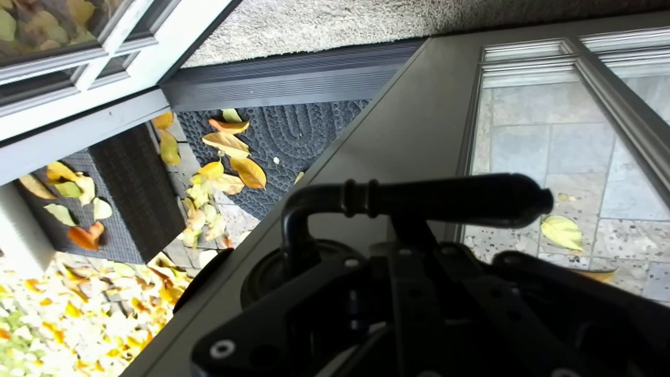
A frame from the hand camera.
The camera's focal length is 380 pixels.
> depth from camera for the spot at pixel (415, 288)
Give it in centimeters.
About 10.0 cm.
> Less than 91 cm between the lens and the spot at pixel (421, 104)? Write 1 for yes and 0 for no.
1
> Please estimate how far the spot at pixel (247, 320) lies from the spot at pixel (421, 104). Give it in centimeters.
42.1 cm
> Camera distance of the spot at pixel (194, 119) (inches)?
58.2 in, roughly.
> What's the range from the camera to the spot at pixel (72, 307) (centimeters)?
I'd estimate 306.4 cm.
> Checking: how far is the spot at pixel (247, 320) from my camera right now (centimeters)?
Around 9.5 cm.
